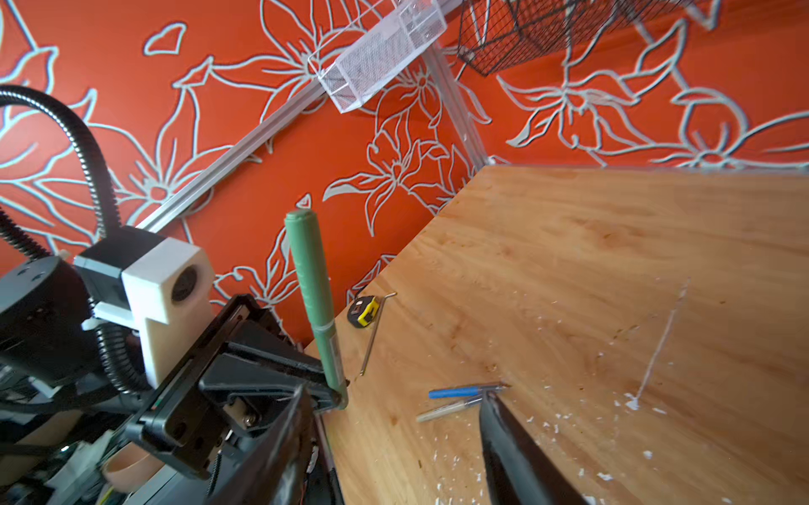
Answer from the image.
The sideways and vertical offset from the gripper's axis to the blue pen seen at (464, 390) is 10.3cm right and 27.3cm down.
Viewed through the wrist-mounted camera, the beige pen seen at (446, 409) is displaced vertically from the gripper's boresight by 29.3cm down.
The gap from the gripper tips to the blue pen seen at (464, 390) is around 36.1cm.
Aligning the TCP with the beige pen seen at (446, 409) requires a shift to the right.
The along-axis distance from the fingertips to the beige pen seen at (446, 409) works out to 20.0cm.
